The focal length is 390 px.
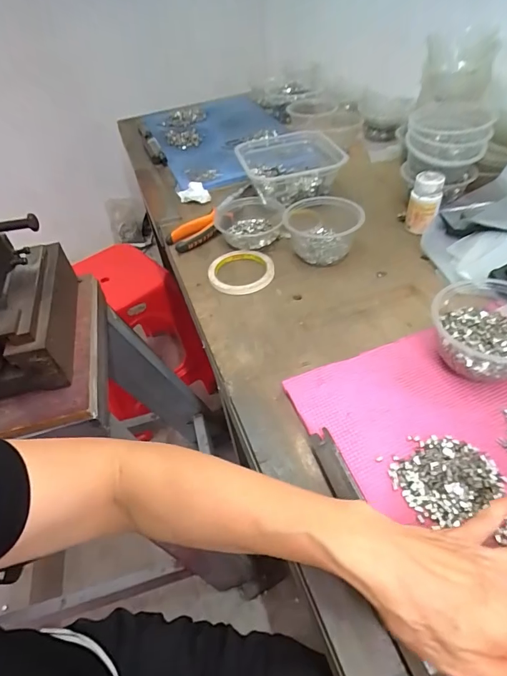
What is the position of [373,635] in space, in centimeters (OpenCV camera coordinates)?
(8.7, 21.7, 28.7)

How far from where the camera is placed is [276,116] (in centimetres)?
94.4

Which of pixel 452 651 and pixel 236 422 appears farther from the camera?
pixel 236 422

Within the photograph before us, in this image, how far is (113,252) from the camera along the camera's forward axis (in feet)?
3.559

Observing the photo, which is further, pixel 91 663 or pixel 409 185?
pixel 409 185

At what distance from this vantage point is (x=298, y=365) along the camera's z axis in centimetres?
46.2

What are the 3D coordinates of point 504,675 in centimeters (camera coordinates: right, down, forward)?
(14.2, 19.1, 22.2)

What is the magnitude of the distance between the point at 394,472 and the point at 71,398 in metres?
0.396

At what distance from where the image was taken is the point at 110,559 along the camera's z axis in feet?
3.492

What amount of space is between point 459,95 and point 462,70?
3.7 centimetres

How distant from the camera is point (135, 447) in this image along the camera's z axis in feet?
1.065

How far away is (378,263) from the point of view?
1.911ft

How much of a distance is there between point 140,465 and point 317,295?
1.102 ft

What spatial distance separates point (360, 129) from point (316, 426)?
0.727m

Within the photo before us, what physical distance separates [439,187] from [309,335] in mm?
306

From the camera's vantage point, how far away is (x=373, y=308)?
1.701 ft

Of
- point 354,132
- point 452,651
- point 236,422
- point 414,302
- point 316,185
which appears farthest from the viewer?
point 354,132

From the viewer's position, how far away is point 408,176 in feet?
2.093

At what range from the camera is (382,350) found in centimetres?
45.1

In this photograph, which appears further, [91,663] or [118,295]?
[118,295]

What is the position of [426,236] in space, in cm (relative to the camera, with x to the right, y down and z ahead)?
(26.3, -15.4, 59.7)

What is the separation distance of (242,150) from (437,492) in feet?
2.135

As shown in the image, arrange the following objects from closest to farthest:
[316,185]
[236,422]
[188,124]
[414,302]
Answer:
[236,422] < [414,302] < [316,185] < [188,124]
